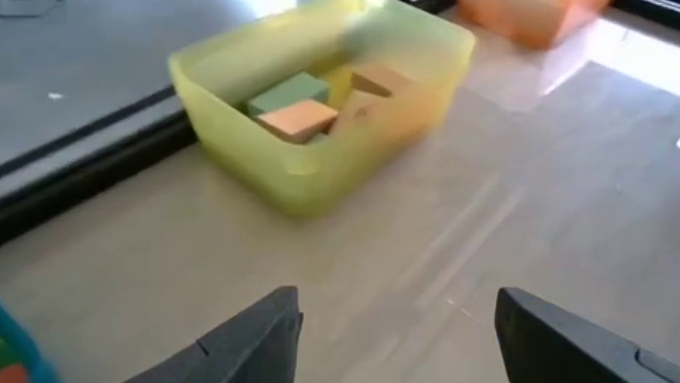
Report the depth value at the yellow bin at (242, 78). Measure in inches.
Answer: 13.1
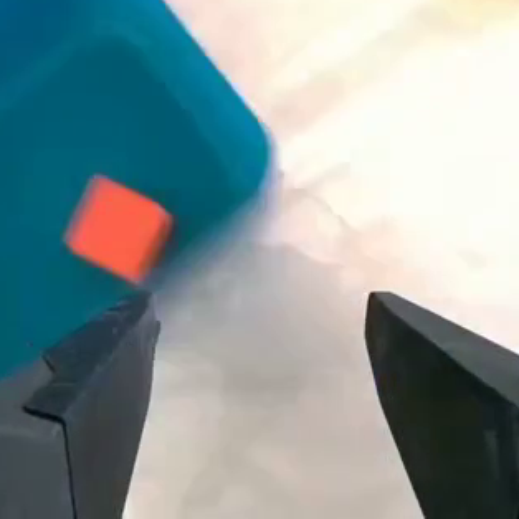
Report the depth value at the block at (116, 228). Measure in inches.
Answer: 8.3
